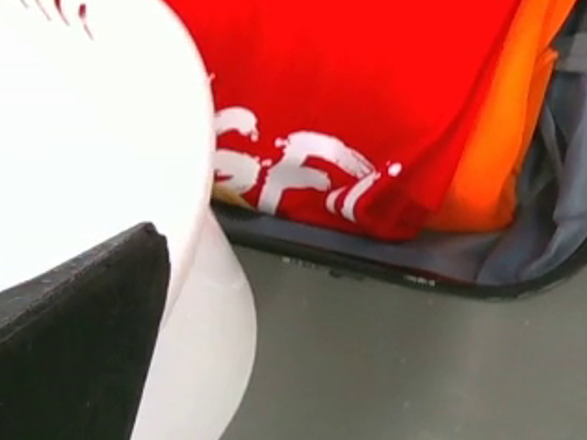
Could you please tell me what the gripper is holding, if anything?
Nothing that can be clearly seen.

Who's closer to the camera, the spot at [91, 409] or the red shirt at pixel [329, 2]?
spot at [91, 409]

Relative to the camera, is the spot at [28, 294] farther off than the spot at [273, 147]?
no

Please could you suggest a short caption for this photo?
Folded bright fabric in an open case

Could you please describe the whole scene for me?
Folded red and orange fabric lies in what looks like an open, grey-lined case or bag with a dark edge, and the red fabric has white lettering on it. The case sits on a plain grey-green surface. A large, smooth white shape and a black piece, probably parts of the gripper or camera mount, fill the left side of the view.

